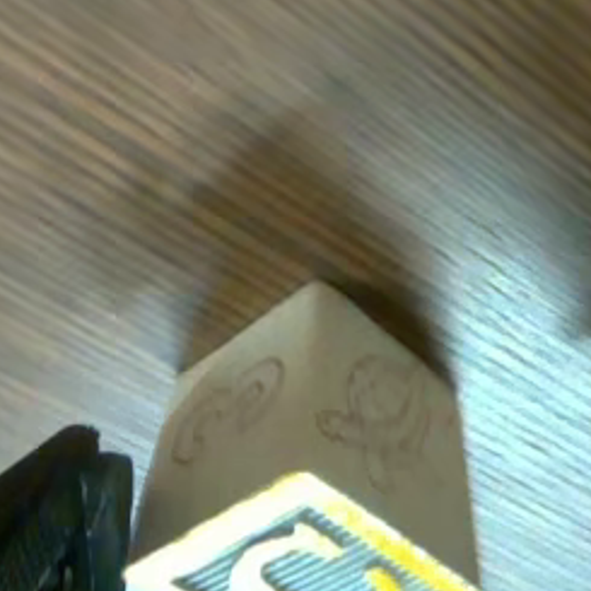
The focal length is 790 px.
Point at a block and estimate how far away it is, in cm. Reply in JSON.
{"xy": [307, 490], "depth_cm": 7.9}
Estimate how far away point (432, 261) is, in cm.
9.9
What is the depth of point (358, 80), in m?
0.087
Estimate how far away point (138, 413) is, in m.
0.116
